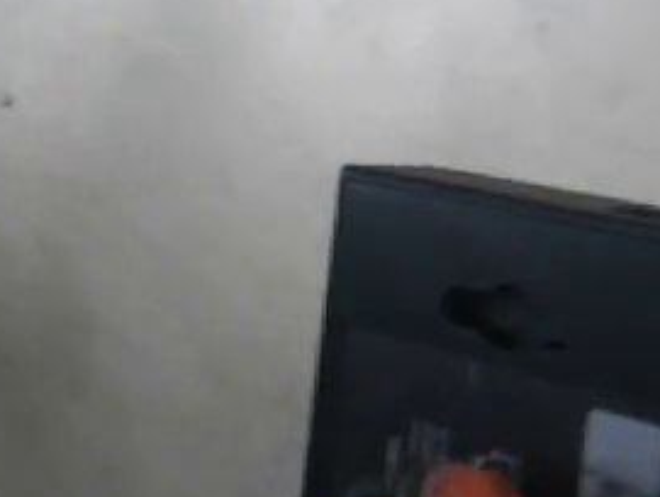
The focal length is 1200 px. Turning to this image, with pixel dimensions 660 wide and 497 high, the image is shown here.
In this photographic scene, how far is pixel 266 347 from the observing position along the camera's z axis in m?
0.186

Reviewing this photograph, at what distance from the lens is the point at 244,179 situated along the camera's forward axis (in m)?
0.187

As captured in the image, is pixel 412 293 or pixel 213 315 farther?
pixel 213 315

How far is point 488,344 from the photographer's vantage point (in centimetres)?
12.9

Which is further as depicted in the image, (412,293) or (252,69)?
(252,69)

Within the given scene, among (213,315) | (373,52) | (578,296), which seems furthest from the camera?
(213,315)

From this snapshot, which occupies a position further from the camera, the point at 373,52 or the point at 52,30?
the point at 52,30

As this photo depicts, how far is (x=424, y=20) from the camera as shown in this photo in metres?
0.165

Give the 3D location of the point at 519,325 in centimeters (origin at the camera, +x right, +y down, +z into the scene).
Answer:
(2.0, 0.8, 12.8)

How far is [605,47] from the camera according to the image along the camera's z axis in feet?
0.488

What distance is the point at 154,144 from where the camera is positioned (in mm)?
198

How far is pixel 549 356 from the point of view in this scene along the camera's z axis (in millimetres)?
125

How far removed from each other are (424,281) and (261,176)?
0.056 metres

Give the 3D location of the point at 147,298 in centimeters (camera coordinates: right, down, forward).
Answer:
(-3.0, 0.8, 20.1)

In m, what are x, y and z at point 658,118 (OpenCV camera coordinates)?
(0.040, -0.016, 0.145)

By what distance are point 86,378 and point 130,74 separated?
0.172 feet

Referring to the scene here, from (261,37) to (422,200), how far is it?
5.9 centimetres

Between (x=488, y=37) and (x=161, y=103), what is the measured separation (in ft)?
0.200

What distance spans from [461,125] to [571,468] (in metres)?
0.056

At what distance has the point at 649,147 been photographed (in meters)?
0.146

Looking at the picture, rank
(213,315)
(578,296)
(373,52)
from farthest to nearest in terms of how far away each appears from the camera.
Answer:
(213,315) → (373,52) → (578,296)

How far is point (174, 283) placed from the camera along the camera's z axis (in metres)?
0.197

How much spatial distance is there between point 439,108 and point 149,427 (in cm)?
7.6
